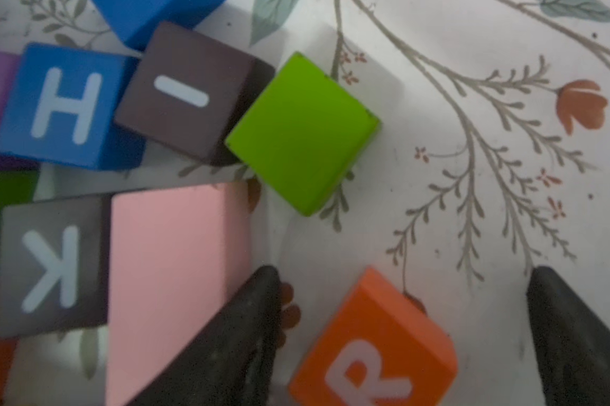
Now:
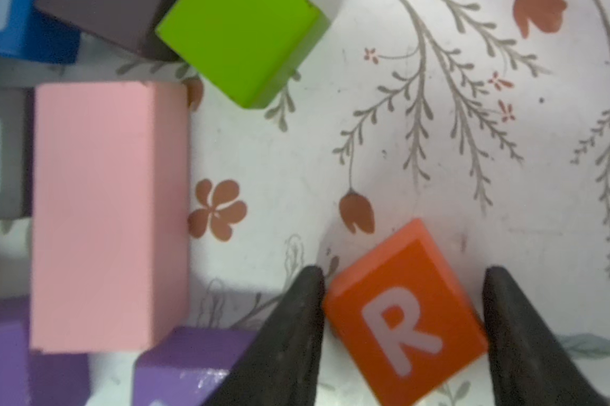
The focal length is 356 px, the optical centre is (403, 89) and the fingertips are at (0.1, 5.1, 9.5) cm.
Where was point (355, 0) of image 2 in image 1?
[405, 101]
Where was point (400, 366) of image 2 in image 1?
out of view
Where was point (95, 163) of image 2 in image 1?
[166, 272]
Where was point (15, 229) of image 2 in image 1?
[68, 342]
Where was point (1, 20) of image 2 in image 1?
[83, 134]
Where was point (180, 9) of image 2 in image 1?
[248, 121]
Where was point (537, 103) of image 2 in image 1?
[586, 199]
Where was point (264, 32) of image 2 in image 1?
[326, 141]
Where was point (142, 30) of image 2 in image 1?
[213, 141]
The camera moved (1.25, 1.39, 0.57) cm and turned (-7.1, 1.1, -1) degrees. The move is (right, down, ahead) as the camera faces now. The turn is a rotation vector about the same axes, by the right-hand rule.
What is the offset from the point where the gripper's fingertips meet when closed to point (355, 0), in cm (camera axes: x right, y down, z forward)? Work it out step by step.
Same point in image 1: (405, 101)
Lens distortion: small, but non-square pixels can throw off triangulation
Depth ~ 10.3 cm
Right of the camera ~ -1.4 cm
Down from the camera ~ -2.4 cm
Offset = (right, down, depth) - fingertips = (-1.4, -2.4, 10.3) - (0.1, 5.1, 9.5) = (-1.5, -7.5, 0.8) cm
Between the fingers? no
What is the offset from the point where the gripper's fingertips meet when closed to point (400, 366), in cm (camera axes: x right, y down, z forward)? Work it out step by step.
Same point in image 1: out of view, so can't triangulate
Depth ~ 8.6 cm
Right of the camera ~ -0.1 cm
Down from the camera ~ 6.3 cm
Offset = (right, down, depth) - fingertips = (-0.1, 6.3, 8.6) - (0.1, 5.1, 9.5) = (-0.2, 1.2, -0.9) cm
Between the fingers? yes
